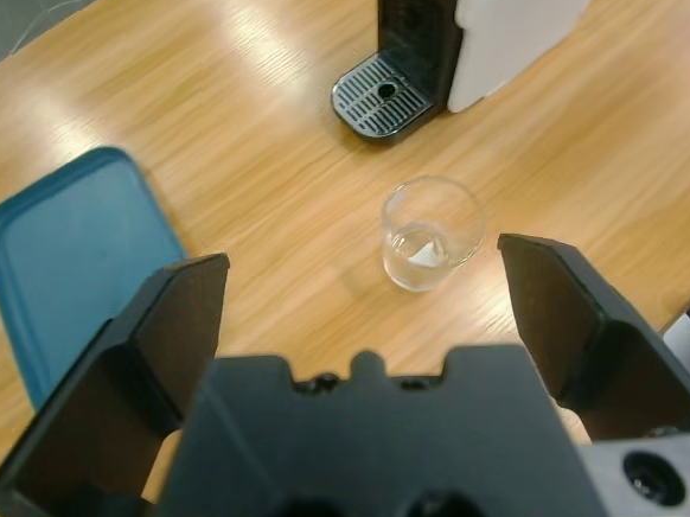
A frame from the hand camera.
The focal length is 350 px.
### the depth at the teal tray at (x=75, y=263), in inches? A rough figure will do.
14 in

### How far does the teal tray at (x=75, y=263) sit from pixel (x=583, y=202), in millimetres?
488 mm

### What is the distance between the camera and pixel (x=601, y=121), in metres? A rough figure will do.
0.35 m

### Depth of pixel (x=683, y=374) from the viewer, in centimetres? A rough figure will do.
6 cm

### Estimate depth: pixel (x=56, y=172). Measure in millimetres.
367 mm

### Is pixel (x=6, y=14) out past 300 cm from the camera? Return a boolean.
false

